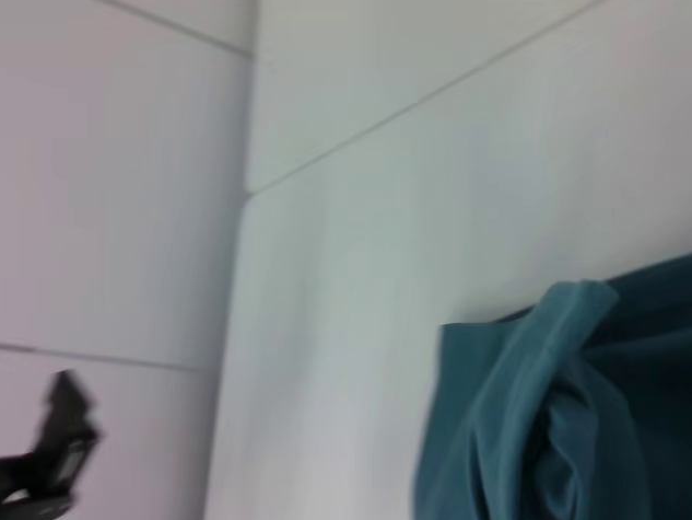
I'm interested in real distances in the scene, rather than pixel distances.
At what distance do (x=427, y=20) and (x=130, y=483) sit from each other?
0.56 meters

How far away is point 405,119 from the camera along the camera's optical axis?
1.694 ft

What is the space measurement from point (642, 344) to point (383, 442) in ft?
0.72

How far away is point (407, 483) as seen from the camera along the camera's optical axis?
0.44 m

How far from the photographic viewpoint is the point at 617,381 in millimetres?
303

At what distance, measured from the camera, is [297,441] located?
0.56 m

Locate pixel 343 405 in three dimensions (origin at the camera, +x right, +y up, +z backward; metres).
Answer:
(-0.002, -0.114, -0.516)

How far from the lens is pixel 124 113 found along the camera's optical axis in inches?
29.39

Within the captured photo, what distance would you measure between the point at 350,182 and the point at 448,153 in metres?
0.13

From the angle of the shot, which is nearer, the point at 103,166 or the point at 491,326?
the point at 491,326

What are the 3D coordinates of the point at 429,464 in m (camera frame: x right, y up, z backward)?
(0.049, -0.120, -0.389)

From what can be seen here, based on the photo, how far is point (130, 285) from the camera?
74.1cm

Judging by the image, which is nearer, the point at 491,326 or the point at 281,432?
the point at 491,326

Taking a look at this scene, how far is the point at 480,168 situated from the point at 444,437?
173 mm

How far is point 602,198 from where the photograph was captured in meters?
0.35

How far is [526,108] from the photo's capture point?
407mm

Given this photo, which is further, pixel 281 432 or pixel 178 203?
pixel 178 203
